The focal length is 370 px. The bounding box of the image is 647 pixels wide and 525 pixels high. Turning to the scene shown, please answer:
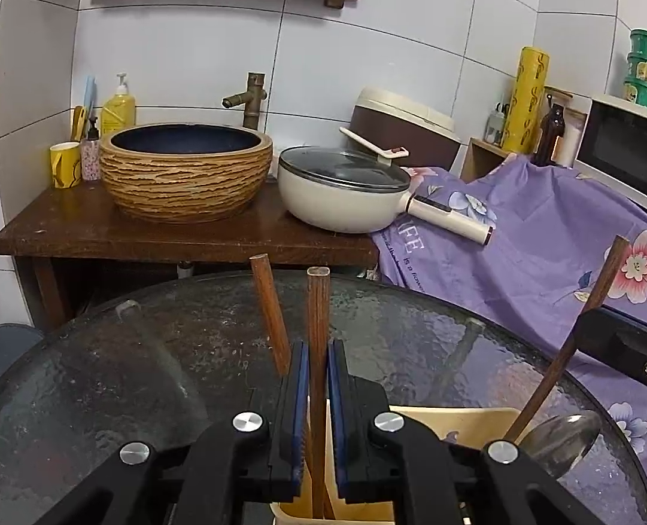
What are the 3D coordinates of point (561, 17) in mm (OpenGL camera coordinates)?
(827, 842, -855)

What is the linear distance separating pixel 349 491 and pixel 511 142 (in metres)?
1.197

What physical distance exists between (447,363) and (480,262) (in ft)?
1.040

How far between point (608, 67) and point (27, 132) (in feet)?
5.152

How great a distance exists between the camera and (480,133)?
116.7 cm

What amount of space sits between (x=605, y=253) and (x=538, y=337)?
282 millimetres

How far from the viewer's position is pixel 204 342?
42.5cm

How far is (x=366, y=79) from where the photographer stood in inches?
39.19

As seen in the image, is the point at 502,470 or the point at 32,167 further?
the point at 32,167

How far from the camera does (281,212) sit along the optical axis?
0.798m

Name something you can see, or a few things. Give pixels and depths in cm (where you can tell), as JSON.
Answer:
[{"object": "microwave", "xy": [644, 159]}, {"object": "white pan", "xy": [345, 195], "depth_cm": 67.1}, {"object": "upright brown chopstick", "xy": [316, 309]}, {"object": "woven sink bowl", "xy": [188, 171], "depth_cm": 59.4}, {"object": "metal spoon", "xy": [564, 443]}, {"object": "round dark glass table", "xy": [130, 393]}]

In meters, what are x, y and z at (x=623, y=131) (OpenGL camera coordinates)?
(0.776, 0.334, -0.665)

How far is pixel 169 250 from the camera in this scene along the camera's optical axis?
0.618m

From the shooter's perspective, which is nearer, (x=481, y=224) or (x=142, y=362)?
(x=142, y=362)

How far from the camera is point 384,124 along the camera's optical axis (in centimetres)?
84.7

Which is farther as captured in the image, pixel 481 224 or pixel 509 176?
pixel 509 176

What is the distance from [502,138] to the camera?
1.047m

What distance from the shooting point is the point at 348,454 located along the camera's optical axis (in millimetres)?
72
